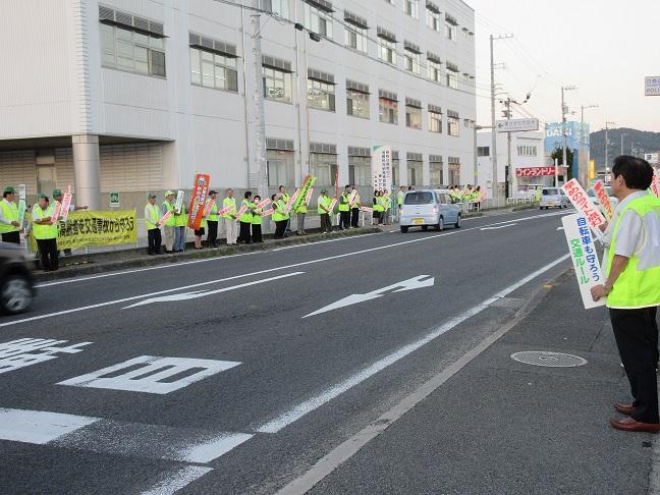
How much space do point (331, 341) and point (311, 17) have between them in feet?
117

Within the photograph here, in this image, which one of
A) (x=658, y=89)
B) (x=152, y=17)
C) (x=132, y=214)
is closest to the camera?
(x=658, y=89)

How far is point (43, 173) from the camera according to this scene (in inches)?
1264

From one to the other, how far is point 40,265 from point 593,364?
13181 millimetres

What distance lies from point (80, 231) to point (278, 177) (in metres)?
19.9

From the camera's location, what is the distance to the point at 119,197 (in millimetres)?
27938

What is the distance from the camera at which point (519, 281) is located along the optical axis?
41.2 feet

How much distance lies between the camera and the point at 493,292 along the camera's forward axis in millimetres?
11297

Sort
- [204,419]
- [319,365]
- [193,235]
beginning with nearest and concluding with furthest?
[204,419] → [319,365] → [193,235]

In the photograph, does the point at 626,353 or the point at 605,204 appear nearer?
the point at 626,353

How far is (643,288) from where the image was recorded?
4.54 meters

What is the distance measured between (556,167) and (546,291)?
65961 millimetres

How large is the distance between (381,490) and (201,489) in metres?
1.04

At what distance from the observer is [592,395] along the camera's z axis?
18.1ft

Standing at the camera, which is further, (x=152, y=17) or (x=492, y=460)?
(x=152, y=17)

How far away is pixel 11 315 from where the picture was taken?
10055mm

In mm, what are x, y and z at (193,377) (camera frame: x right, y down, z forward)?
(-1270, 1204, 6336)

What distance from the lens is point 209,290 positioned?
1203cm

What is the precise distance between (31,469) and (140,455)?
0.65m

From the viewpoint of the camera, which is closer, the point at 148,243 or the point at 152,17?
the point at 148,243

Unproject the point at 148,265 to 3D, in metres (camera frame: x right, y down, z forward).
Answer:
(-4.71, 0.46, 17.70)

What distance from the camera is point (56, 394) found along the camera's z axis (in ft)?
19.1

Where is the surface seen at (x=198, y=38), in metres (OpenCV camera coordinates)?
(-5.88, -9.33, 30.45)
